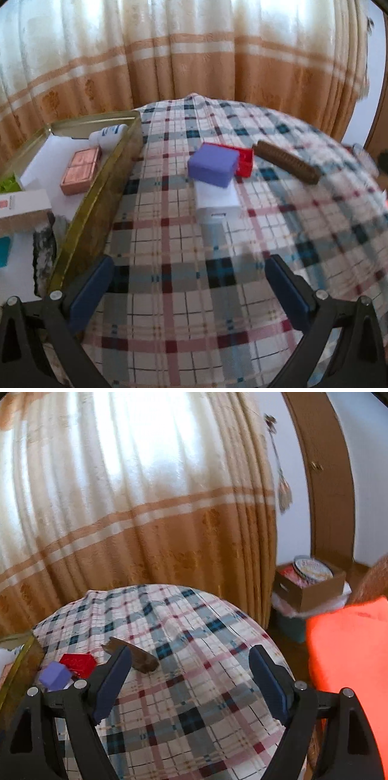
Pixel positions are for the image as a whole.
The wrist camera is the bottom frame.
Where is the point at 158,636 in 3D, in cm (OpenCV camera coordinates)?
(-5.1, 7.3, 25.5)

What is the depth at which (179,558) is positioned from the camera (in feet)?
2.339

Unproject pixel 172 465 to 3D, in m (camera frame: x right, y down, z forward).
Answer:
(-0.075, -0.434, 0.553)

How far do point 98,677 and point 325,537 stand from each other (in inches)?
54.28

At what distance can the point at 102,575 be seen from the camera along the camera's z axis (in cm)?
55.6

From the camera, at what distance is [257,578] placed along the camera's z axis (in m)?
0.778

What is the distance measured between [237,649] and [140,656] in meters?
0.118

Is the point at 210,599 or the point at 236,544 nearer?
the point at 210,599

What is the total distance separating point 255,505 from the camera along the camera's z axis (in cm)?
66.0

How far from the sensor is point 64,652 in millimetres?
252

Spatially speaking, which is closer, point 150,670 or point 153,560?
point 150,670

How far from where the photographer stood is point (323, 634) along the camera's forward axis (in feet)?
1.011

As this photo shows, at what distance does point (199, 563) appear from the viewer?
73.3cm

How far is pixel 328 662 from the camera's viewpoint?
0.853 ft

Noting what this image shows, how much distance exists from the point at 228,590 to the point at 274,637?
380 mm

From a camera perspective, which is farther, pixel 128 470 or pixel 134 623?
pixel 128 470

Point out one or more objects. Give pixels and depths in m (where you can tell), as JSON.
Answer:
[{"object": "cardboard box", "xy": [312, 588], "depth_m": 0.714}, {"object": "tray", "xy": [13, 679]}, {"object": "orange cushion", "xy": [366, 675]}, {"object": "brown bar", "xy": [140, 658], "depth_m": 0.207}]

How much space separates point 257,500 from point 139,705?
74.6 cm
